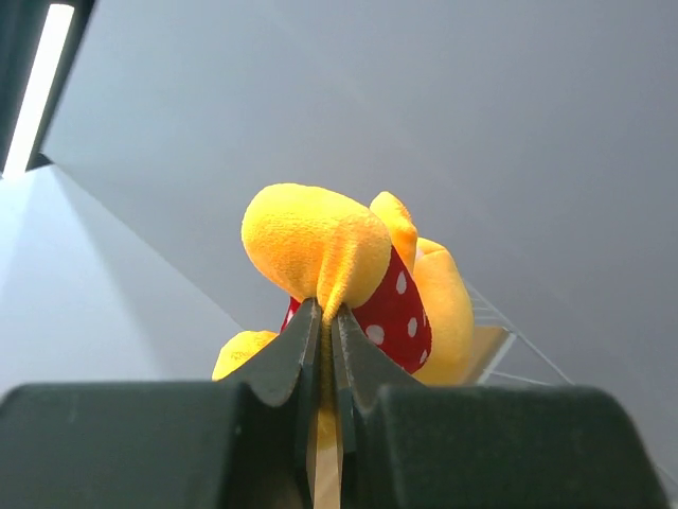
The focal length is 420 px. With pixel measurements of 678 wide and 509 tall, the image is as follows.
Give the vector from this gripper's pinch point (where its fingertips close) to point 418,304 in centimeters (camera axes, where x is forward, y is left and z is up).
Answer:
(1.6, -3.6, 0.0)

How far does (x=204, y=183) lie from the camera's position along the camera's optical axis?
57.2 centimetres

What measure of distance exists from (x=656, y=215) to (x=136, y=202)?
65.2cm

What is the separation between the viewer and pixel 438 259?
0.201 metres

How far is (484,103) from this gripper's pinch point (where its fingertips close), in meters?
0.373

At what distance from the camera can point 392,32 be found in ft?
1.408

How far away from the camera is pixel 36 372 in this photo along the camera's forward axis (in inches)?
17.23

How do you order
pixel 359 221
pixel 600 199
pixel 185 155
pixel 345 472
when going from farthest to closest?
pixel 185 155 > pixel 600 199 > pixel 359 221 > pixel 345 472

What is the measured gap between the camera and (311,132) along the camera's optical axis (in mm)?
501

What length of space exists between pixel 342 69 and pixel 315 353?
1.410 feet

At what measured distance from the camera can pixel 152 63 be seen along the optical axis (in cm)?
50.7

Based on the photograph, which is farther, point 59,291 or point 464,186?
point 59,291

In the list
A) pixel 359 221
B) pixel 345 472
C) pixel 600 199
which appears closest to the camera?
pixel 345 472

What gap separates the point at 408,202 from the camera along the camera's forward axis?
1.662 ft

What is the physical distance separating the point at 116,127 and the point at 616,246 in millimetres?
636

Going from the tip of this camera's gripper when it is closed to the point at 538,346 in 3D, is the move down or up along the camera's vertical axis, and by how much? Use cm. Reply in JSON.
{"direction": "down", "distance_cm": 9.6}

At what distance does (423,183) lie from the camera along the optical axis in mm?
491

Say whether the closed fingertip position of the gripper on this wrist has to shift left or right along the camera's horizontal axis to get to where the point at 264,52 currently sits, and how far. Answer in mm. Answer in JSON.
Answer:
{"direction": "left", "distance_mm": 74}

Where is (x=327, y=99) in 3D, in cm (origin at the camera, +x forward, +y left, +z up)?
(47.8, 0.3, 18.3)

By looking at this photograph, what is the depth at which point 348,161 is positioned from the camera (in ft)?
1.659

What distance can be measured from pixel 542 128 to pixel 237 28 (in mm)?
350

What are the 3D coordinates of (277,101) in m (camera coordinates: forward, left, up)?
(0.494, 0.064, 0.187)

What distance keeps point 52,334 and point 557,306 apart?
0.599 metres

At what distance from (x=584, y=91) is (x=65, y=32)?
2256mm

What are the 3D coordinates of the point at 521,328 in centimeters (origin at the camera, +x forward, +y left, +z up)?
(53.1, -24.6, -9.0)

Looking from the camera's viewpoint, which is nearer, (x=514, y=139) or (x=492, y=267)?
(x=514, y=139)

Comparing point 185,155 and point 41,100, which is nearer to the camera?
point 185,155
